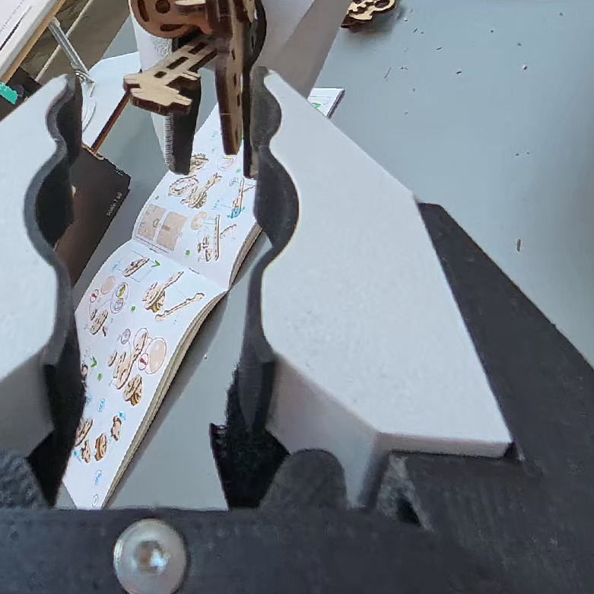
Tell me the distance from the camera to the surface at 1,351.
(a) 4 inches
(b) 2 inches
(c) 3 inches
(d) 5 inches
c

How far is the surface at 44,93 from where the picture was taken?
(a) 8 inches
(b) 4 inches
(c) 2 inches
b

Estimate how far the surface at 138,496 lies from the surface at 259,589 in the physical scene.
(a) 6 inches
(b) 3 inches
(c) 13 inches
c

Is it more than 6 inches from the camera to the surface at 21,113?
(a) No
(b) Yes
a

